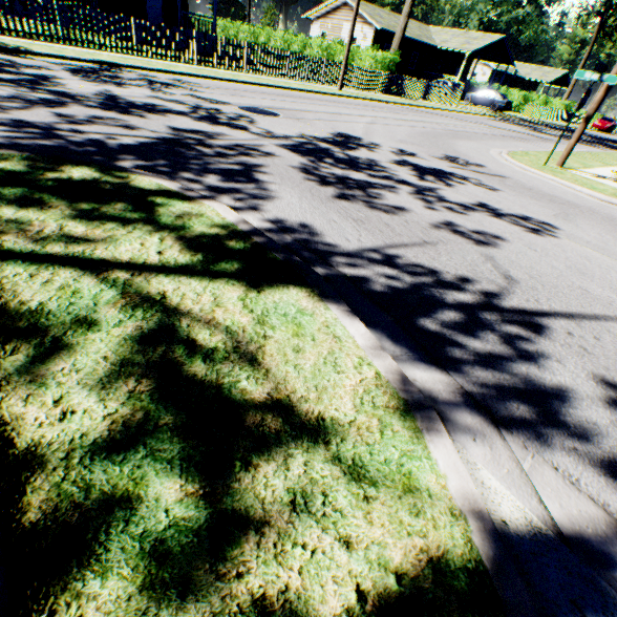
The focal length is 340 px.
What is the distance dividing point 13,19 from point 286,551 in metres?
17.4

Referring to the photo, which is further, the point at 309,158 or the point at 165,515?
the point at 309,158

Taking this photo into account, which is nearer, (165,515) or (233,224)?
(165,515)

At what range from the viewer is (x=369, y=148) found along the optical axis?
7.60 metres

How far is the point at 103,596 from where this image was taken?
1046mm

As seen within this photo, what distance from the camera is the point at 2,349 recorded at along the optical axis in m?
1.65

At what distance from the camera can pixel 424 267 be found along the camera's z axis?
3.44 metres

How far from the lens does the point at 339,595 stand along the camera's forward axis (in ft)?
3.80

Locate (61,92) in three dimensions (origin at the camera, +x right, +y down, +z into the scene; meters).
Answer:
(-4.81, -4.20, 6.41)

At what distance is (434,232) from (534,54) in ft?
321

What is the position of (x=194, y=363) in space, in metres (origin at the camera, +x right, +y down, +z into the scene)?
(-0.61, 0.29, 1.80)

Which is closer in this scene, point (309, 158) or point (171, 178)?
point (171, 178)

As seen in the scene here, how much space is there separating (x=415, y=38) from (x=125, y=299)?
45.9 meters

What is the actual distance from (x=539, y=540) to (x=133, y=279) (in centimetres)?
263

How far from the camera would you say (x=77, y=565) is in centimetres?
109

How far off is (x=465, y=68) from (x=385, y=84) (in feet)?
107

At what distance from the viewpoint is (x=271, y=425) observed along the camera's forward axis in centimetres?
160

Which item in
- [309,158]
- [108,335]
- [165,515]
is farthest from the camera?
[309,158]

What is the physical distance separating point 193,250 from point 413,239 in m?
2.55

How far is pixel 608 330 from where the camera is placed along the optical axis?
10.1ft

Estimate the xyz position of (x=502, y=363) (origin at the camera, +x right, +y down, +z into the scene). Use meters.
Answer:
(1.38, 0.39, 2.42)

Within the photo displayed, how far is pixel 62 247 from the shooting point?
240cm

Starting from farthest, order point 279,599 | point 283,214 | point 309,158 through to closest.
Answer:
point 309,158
point 283,214
point 279,599
